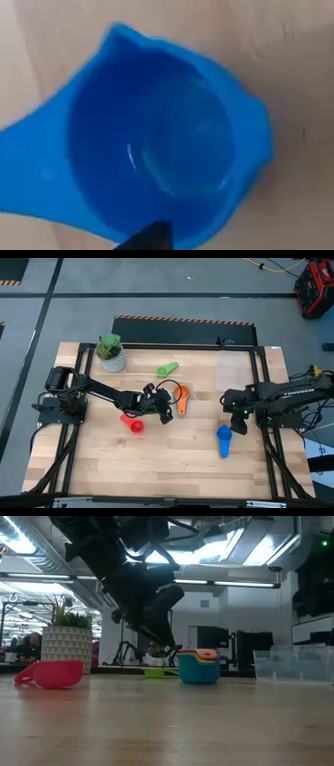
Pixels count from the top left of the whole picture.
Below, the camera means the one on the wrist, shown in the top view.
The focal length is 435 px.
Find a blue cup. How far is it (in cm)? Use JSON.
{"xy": [151, 152], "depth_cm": 15.0}
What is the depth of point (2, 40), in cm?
18.2
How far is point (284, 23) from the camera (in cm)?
13.2
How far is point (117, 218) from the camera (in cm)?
13.1
